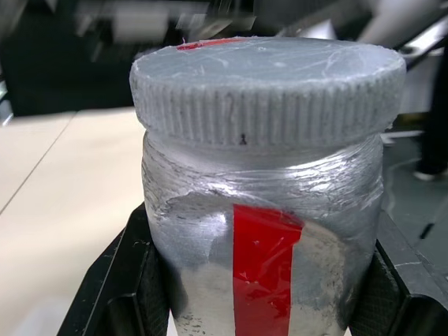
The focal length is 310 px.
Compute the depth of the point at x=384, y=257 in camera coordinates. Reply in plain English.
Roughly 63 millimeters from the viewpoint.
Guess how far the point at x=175, y=245 is from the lens. Reply in plain English.
About 62 millimeters from the camera.
whats closer to the camera the point at x=374, y=250 or the point at x=54, y=135
Reply in plain English.
The point at x=374, y=250 is closer.
